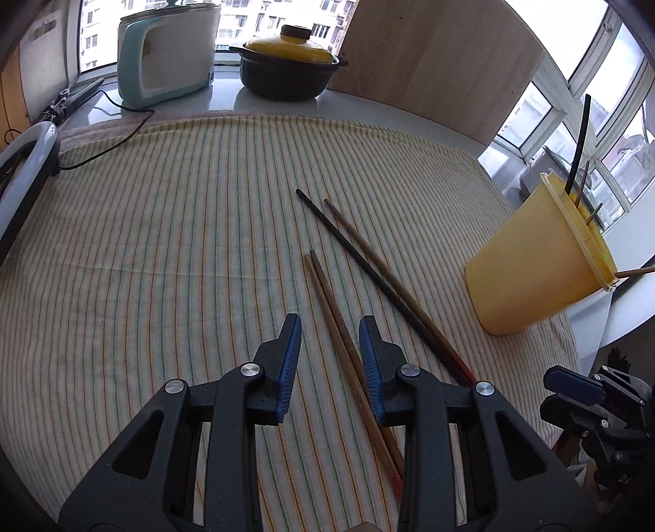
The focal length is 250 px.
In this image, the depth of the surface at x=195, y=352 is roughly 5.2 in.
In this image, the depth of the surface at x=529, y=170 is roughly 18.5 in.
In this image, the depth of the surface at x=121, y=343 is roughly 4.5 in.
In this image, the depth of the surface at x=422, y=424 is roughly 2.1 in.
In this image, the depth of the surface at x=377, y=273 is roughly 8.1 in.
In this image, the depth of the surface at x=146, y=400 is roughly 4.1 in.
